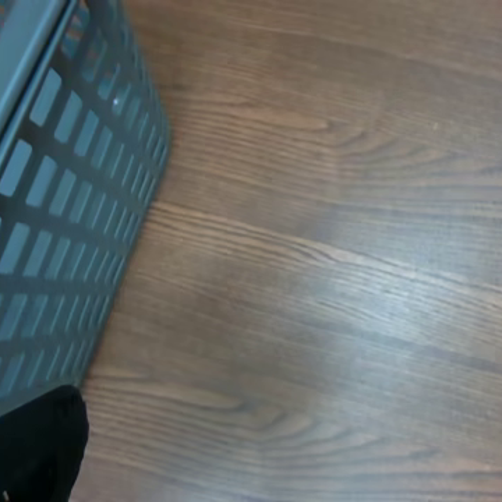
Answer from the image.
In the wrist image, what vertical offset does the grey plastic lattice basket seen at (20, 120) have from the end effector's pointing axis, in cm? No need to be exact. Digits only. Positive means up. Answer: 4
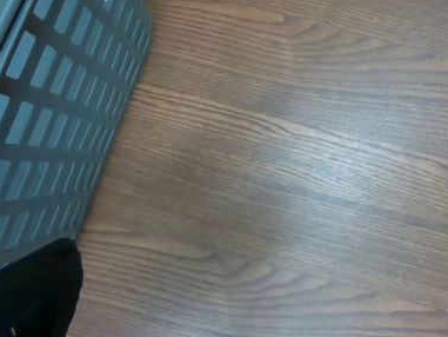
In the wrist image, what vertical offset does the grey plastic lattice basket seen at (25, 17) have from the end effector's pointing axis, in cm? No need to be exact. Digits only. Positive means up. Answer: 4
